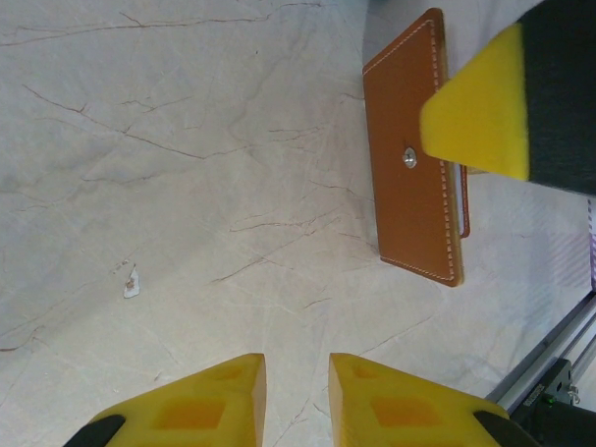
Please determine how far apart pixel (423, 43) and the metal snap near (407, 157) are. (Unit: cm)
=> 4.8
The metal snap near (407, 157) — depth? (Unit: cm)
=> 18.0
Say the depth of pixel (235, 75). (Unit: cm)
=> 16.2
